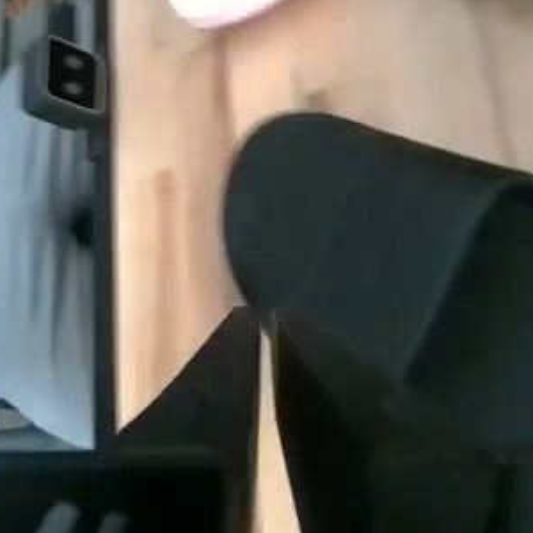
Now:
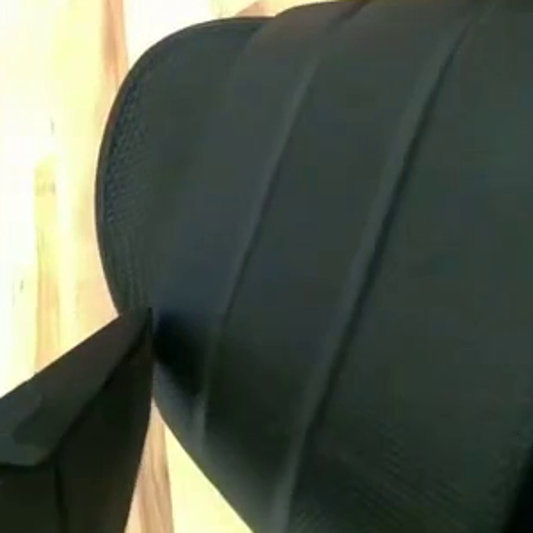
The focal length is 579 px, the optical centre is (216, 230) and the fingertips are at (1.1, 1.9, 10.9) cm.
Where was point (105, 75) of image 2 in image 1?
[214, 117]
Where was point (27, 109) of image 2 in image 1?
[151, 130]
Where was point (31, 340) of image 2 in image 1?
[154, 302]
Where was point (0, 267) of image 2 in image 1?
[130, 243]
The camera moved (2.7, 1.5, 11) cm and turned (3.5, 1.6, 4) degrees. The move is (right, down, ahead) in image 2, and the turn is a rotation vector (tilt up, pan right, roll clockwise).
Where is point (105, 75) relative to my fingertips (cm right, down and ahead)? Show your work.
In image 1: (214, 117)
Lens distortion: small
With the camera's turn undone = (214, 117) rotated by (-3.5, -1.6, -4) degrees = (191, 154)
Disparity in x = 191 - 105 = 86 px
Pixels from centre = 191 - 216 = -25 px
Depth = (focal length × move right - pixels from centre × move ahead) / disparity = (579 × 2.7 - (-25) × 11) / 86 = (1563.3 - (-275)) / 86 = 1838.3 / 86 = 21.4 cm
Right of the camera = (x - centre x) × depth / focal length = (105 - 216) × 21.4 / 579 = -4.1 cm
Down from the camera = (y - centre y) × depth / focal length = (75 - 230) × 21.4 / 579 = -5.7 cm
Offset = (right, down, depth) - fingertips = (-4.1, -5.7, 21.4) - (1.1, 1.9, 10.9) = (-5.2, -7.6, 10.5) cm
Between the fingers? no
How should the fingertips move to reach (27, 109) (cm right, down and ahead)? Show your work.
In image 1: (151, 130)
Lens distortion: small
With the camera's turn undone = (151, 130) rotated by (-3.5, -1.6, -4) degrees = (130, 171)
Disparity in x = 130 - 27 = 103 px
Pixels from centre = 130 - 216 = -86 px
Depth = (focal length × move right - pixels from centre × move ahead) / disparity = (579 × 2.7 - (-86) × 11) / 103 = (1563.3 - (-946)) / 103 = 2509.3 / 103 = 24.4 cm
Right of the camera = (x - centre x) × depth / focal length = (27 - 216) × 24.4 / 579 = -8.0 cm
Down from the camera = (y - centre y) × depth / focal length = (109 - 230) × 24.4 / 579 = -5.1 cm
Offset = (right, down, depth) - fingertips = (-8.0, -5.1, 24.4) - (1.1, 1.9, 10.9) = (-9.1, -7.0, 13.5) cm
Between the fingers? no
